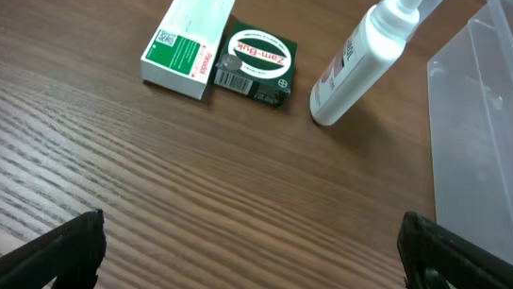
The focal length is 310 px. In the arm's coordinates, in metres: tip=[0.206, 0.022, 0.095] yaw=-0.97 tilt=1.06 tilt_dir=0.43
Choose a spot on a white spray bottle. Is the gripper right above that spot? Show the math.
White spray bottle: pixel (375, 44)
Spot straight below the gripper: (196, 271)
Offset right in the picture ≈ 0.088 m
Offset up in the picture ≈ 0.127 m
Picture right, in the arm's axes = (cos(yaw), sin(yaw)) = (cos(-0.97), sin(-0.97)) = (0.565, -0.825)
Picture up, in the arm's axes = (-sin(yaw), cos(yaw)) = (0.825, 0.565)
Move = offset right * picture right + offset up * picture up = 0.088 * (0.565, -0.825) + 0.127 * (0.825, 0.565) = (0.154, -0.001) m
New position = tip + move = (0.206, 0.022) + (0.154, -0.001) = (0.360, 0.021) m
Length of the move = sqrt(0.154^2 + (-0.001)^2) = 0.154 m
Lined up (within 0.02 m)? 0.154 >= 0.02, so no
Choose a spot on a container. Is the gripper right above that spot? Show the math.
Container: pixel (492, 66)
Spot straight below the gripper: (196, 271)
Offset right in the picture ≈ 0.222 m
Offset up in the picture ≈ 0.158 m
Picture right, in the arm's axes = (cos(yaw), sin(yaw)) = (cos(-0.97), sin(-0.97)) = (0.565, -0.825)
Picture up, in the arm's axes = (-sin(yaw), cos(yaw)) = (0.825, 0.565)
Move = offset right * picture right + offset up * picture up = 0.222 * (0.565, -0.825) + 0.158 * (0.825, 0.565) = (0.256, -0.094) m
New position = tip + move = (0.206, 0.022) + (0.256, -0.094) = (0.462, -0.072) m
Length of the move = sqrt(0.256^2 + (-0.094)^2) = 0.273 m
Lined up (within 0.02 m)? 0.273 >= 0.02, so no
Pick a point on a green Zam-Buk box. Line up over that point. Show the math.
Green Zam-Buk box: pixel (256, 62)
Spot straight below the gripper: (196, 271)
Offset right in the picture ≈ 0.028 m
Offset up in the picture ≈ 0.156 m
Picture right, in the arm's axes = (cos(yaw), sin(yaw)) = (cos(-0.97), sin(-0.97)) = (0.565, -0.825)
Picture up, in the arm's axes = (-sin(yaw), cos(yaw)) = (0.825, 0.565)
Move = offset right * picture right + offset up * picture up = 0.028 * (0.565, -0.825) + 0.156 * (0.825, 0.565) = (0.145, 0.065) m
New position = tip + move = (0.206, 0.022) + (0.145, 0.065) = (0.351, 0.087) m
Length of the move = sqrt(0.145^2 + 0.065^2) = 0.159 m
Lined up to begin with (within 0.02 m)? 0.159 >= 0.02, so no
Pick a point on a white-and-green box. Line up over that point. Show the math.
White-and-green box: pixel (180, 53)
Spot straight below the gripper: (196, 271)
Offset right in the picture ≈ -0.033 m
Offset up in the picture ≈ 0.147 m
Picture right, in the arm's axes = (cos(yaw), sin(yaw)) = (cos(-0.97), sin(-0.97)) = (0.565, -0.825)
Picture up, in the arm's axes = (-sin(yaw), cos(yaw)) = (0.825, 0.565)
Move = offset right * picture right + offset up * picture up = -0.033 * (0.565, -0.825) + 0.147 * (0.825, 0.565) = (0.103, 0.110) m
New position = tip + move = (0.206, 0.022) + (0.103, 0.110) = (0.309, 0.132) m
Length of the move = sqrt(0.103^2 + 0.110^2) = 0.151 m
Lined up to begin with (within 0.02 m)? 0.151 >= 0.02, so no
